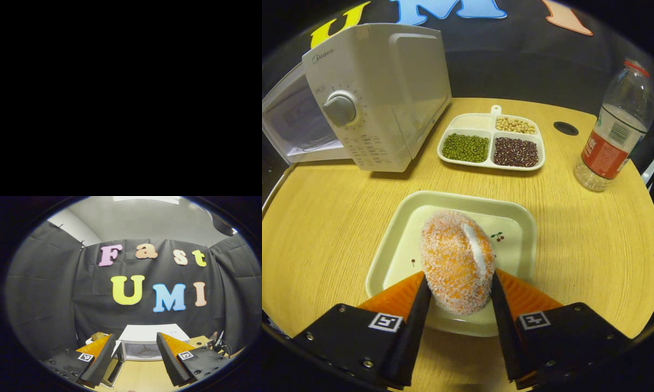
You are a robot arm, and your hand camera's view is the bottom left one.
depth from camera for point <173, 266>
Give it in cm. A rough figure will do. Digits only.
85
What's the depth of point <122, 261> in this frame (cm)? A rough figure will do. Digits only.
94
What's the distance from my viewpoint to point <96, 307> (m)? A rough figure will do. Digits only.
0.87
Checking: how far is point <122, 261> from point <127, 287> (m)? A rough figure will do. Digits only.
0.35
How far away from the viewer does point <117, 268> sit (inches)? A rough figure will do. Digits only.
37
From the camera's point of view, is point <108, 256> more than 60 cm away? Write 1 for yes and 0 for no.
1
